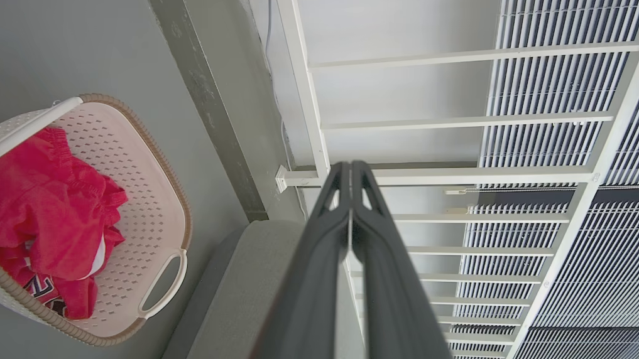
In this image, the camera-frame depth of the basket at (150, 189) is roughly 49.7 cm.
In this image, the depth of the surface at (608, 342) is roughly 132.4 cm.
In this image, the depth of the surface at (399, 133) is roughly 101.5 cm.
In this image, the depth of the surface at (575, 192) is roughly 88.2 cm.
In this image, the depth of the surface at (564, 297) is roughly 123.1 cm.
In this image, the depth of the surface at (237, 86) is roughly 78.4 cm.
